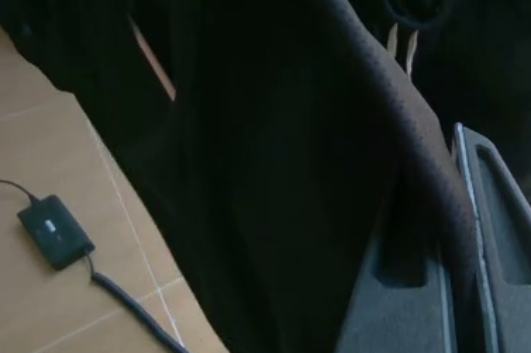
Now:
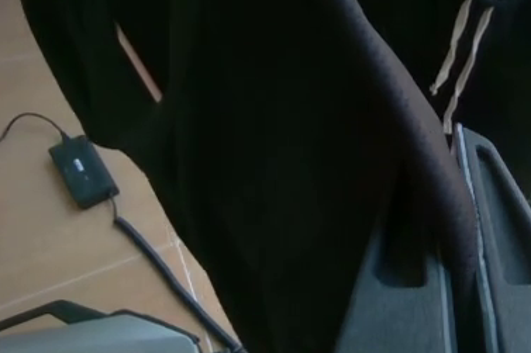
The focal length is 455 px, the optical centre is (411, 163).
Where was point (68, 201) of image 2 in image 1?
[41, 264]
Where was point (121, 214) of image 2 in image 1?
[99, 270]
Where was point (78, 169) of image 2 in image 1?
[50, 230]
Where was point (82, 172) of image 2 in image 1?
[54, 232]
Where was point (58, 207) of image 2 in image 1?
[32, 271]
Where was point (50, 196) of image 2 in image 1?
[23, 261]
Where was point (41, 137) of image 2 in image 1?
[9, 202]
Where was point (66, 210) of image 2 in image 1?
[41, 273]
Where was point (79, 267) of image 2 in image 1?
[60, 329]
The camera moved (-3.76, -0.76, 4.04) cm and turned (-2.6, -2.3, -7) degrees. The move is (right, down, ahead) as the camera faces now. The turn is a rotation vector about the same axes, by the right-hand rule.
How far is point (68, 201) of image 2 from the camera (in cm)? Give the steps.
Match in image 1: (41, 264)
Lens distortion: too large to triangulate
Estimated depth ≈ 126.0 cm
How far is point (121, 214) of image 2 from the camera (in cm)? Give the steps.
Match in image 1: (99, 270)
Lens distortion: too large to triangulate
Estimated depth ≈ 126.5 cm
